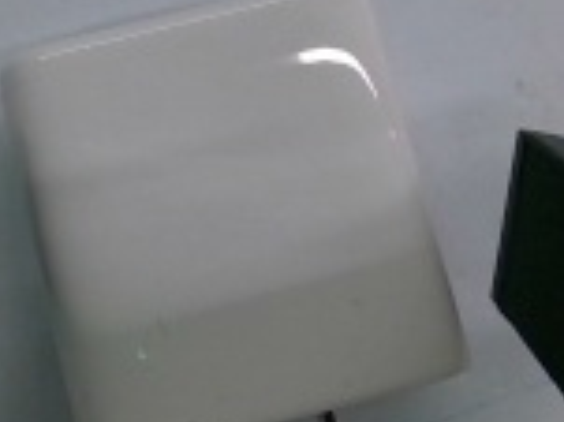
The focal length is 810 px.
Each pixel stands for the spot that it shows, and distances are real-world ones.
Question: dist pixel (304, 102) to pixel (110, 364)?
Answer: 3.9 cm

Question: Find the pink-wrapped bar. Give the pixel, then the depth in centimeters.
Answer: not in the image

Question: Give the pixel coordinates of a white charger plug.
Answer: (233, 225)

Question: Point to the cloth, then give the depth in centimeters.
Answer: no cloth in this image

